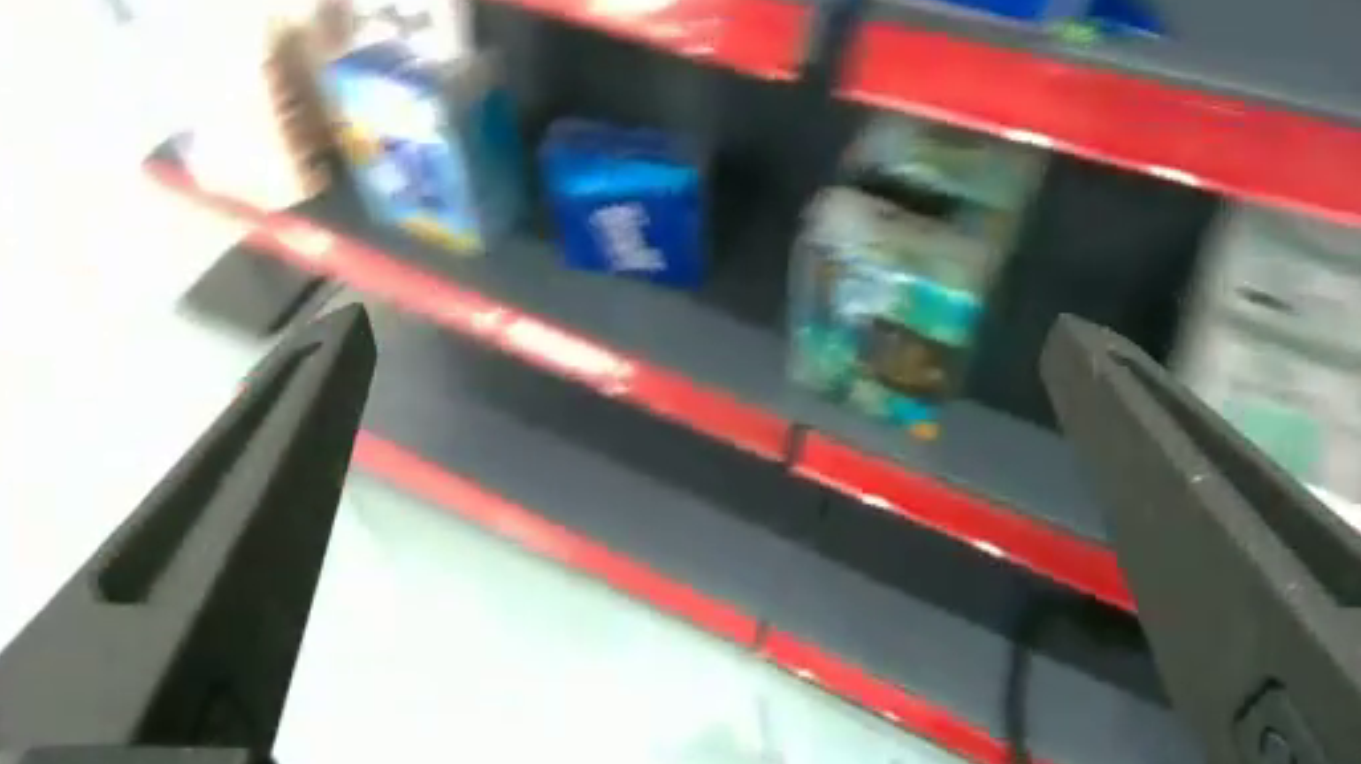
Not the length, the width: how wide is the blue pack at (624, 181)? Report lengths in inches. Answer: 6.1 in
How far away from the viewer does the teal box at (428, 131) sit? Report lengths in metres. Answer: 0.804 m
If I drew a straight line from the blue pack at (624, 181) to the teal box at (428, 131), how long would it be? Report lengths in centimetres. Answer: 18.8 cm
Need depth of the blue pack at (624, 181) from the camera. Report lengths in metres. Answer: 0.784 m
